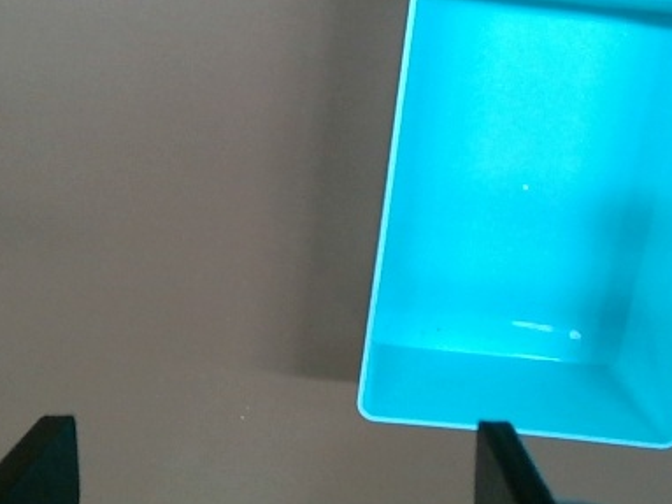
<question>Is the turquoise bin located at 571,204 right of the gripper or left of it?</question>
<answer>Right</answer>
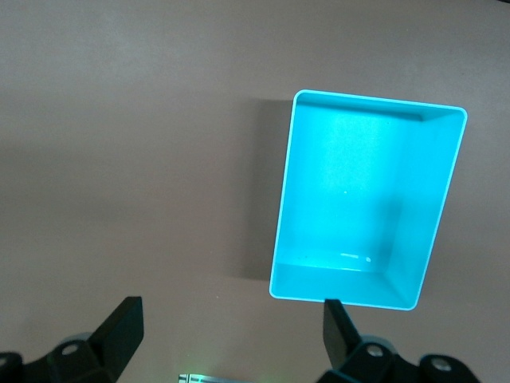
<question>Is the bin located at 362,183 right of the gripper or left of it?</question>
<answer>Right</answer>
